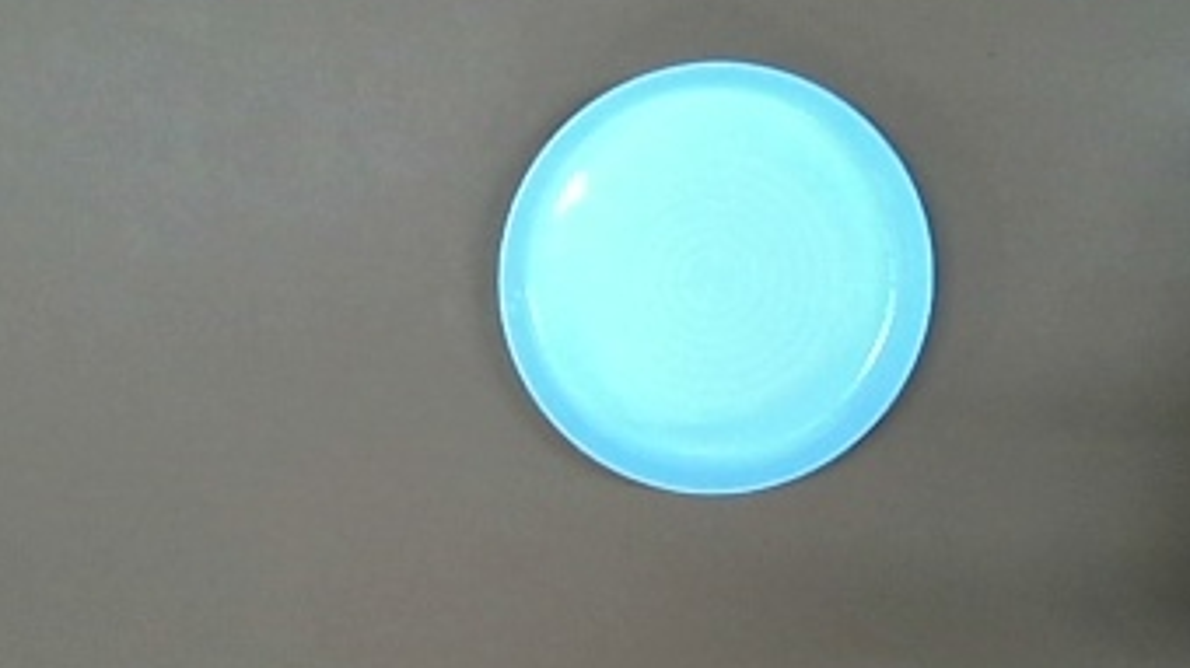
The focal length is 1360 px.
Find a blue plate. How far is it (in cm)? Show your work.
Position in the image: (722, 246)
Edges: (502, 278), (932, 278)
Size in pixels = 932 − 502 = 430 px
Physical size ≈ 18.5 cm
Depth = focal length × physical size / size in pixels = 1360 × 18.5 / 430 = 58.5 cm
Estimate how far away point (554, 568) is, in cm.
62.5
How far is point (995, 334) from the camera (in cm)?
59.5
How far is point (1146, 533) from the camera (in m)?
0.600
